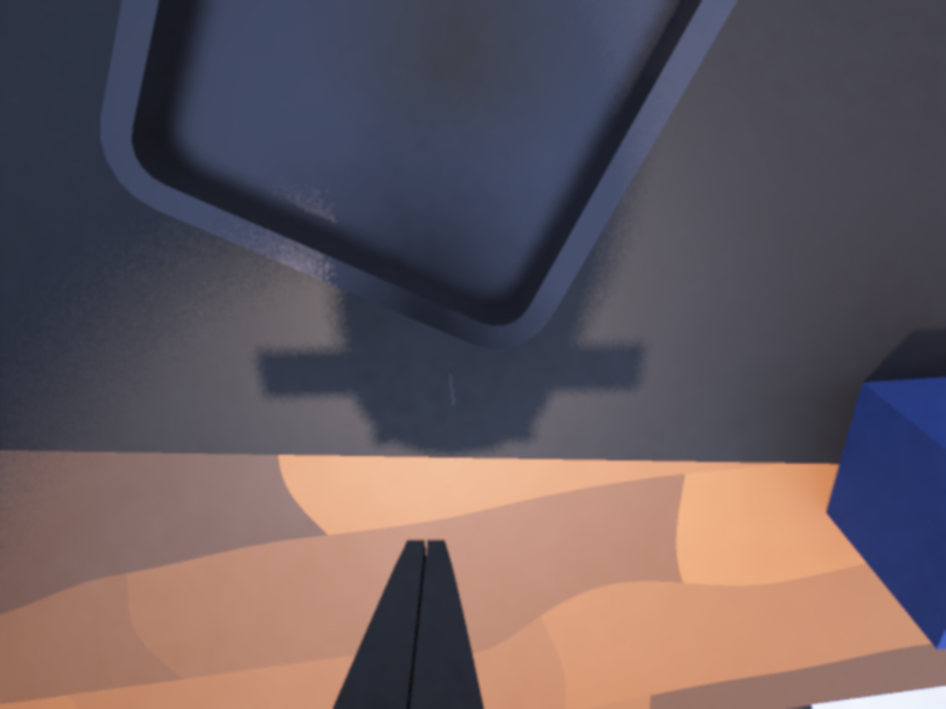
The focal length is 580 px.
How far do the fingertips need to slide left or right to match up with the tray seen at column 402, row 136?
left 0.004 m
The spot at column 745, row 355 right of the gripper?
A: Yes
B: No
A
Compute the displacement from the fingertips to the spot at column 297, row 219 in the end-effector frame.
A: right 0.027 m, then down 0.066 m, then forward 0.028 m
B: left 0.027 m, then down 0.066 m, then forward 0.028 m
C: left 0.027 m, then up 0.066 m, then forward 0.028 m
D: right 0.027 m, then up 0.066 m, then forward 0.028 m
C
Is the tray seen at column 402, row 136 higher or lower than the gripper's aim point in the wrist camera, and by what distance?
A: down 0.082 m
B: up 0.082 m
B
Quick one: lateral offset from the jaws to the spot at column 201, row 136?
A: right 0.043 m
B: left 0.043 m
B
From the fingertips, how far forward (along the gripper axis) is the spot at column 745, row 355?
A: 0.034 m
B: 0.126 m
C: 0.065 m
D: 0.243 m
A
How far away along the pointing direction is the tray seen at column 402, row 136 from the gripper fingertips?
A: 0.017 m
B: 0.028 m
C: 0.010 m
B
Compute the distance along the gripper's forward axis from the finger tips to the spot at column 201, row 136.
0.028 m
